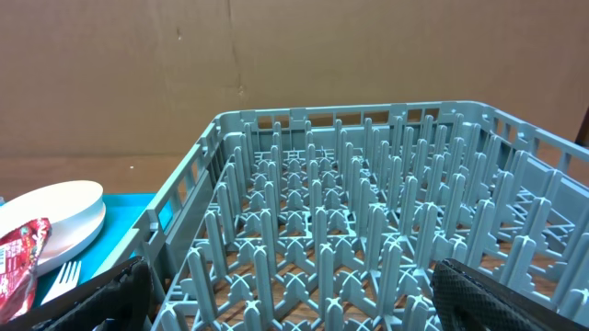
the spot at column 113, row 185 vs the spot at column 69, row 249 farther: The spot at column 113, row 185
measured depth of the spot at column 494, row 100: 56.1 centimetres
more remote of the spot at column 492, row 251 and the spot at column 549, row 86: The spot at column 549, row 86
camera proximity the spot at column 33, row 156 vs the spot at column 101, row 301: The spot at column 101, row 301
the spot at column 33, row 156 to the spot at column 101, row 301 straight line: 81.1 centimetres
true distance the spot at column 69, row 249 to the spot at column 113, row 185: 22.2 centimetres
